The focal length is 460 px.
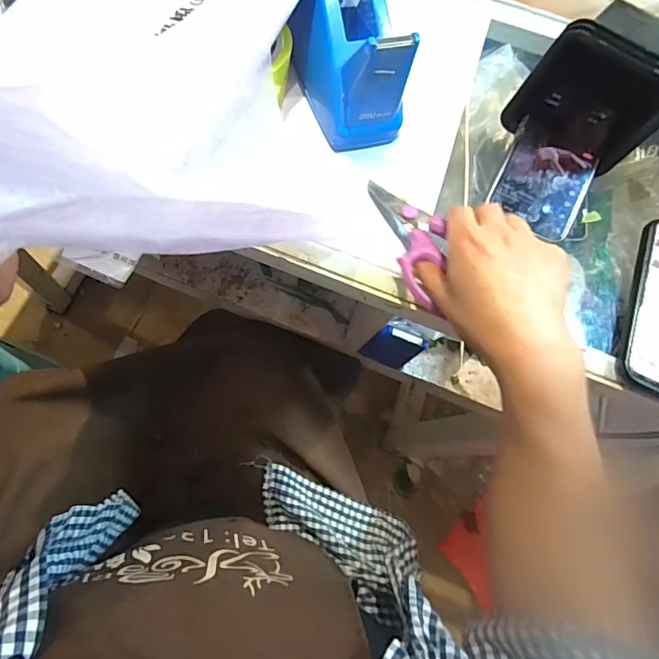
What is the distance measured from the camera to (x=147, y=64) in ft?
1.107

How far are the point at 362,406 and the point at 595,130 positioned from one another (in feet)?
2.564

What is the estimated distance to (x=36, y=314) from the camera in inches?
39.69

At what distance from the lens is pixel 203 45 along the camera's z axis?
0.345 m

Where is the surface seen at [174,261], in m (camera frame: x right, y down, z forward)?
(-0.192, -0.084, 0.530)

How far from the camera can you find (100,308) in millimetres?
1049

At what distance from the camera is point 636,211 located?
0.539 metres

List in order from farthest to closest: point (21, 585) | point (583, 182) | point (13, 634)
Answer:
point (583, 182)
point (21, 585)
point (13, 634)

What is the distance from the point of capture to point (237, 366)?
51.7 cm

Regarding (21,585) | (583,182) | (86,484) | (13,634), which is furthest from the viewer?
(86,484)

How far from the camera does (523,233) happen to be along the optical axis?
0.315 metres

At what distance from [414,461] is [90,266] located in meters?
0.939

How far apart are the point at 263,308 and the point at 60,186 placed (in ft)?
1.204

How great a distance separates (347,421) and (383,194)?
0.777 m

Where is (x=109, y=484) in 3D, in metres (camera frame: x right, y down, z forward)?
(-0.252, 0.173, 0.505)

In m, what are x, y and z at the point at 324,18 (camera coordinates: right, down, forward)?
(-0.006, -0.271, 0.372)

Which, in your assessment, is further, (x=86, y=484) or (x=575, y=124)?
(x=86, y=484)

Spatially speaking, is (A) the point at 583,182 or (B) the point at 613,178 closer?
(A) the point at 583,182

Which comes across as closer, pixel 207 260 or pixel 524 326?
pixel 524 326

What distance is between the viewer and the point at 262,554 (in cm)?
33.2

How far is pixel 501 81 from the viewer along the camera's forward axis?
501 millimetres

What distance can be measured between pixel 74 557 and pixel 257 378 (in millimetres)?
249

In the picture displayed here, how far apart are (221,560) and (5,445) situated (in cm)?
34.3
